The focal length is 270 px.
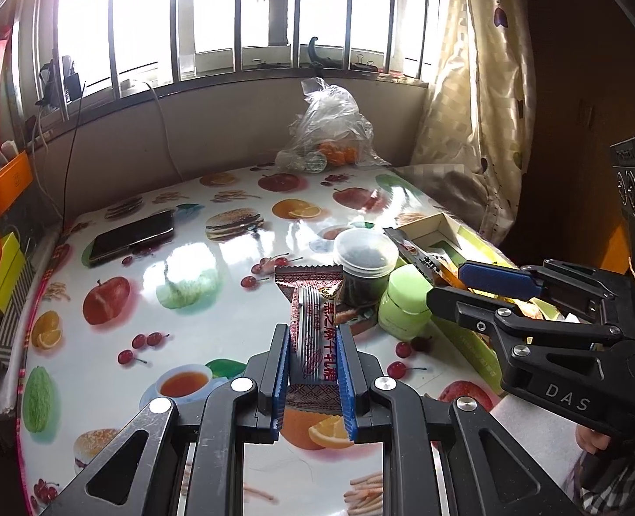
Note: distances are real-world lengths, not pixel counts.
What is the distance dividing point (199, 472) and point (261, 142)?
647mm

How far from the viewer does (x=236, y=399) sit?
0.069m

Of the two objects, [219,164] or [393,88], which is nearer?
[219,164]

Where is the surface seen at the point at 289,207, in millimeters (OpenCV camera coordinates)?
(-46, -85, 443)

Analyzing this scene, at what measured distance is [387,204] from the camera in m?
0.467

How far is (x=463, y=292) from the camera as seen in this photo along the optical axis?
0.124 m

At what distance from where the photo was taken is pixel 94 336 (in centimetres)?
23.0

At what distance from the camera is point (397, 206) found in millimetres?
464

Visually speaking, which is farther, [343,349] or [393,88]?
[393,88]

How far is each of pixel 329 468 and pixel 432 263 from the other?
176 mm

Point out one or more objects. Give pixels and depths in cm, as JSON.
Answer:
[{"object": "candy bar", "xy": [314, 321], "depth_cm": 11.4}]

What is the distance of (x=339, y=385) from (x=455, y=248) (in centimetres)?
35.2

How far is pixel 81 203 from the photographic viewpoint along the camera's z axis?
0.422 meters

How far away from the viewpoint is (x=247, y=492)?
0.146 m

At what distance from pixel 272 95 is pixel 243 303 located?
0.493 metres

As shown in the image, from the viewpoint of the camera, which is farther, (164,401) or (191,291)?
(191,291)

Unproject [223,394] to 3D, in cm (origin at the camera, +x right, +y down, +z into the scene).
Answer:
(-2.8, 4.1, 7.1)

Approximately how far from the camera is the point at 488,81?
517 millimetres
